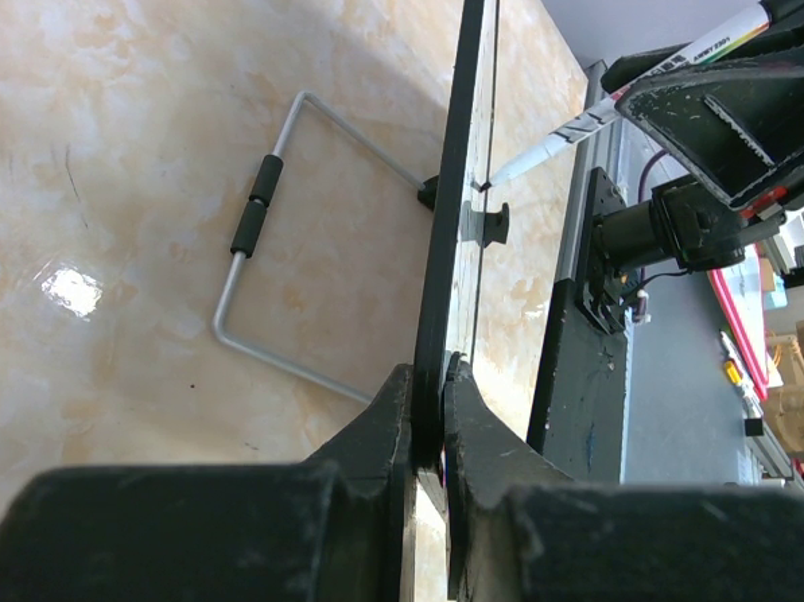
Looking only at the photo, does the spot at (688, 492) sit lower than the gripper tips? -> yes
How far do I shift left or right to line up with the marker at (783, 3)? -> 13.2 centimeters to the right
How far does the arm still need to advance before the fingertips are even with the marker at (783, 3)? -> 13.3 centimeters
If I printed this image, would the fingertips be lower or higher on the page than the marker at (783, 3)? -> lower
